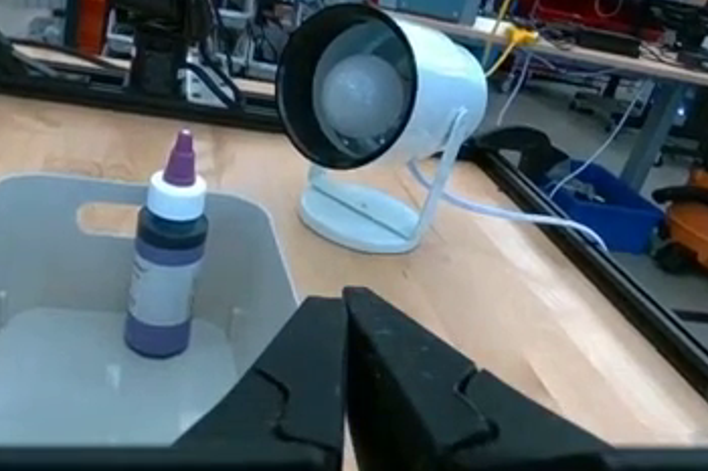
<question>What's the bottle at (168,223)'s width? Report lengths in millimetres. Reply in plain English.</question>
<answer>Edge to edge, the bottle at (168,223) spans 32 millimetres.</answer>
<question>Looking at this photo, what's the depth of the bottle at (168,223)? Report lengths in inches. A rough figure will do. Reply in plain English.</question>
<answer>The bottle at (168,223) has a depth from the camera of 12 inches.</answer>
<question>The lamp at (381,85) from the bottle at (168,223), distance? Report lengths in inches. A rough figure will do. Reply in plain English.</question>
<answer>Measured in 3D, the distance from the lamp at (381,85) to the bottle at (168,223) is 8 inches.</answer>
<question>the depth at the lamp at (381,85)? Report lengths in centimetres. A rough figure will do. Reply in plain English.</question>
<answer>From where the picture was taken, the lamp at (381,85) is about 45 centimetres away.</answer>
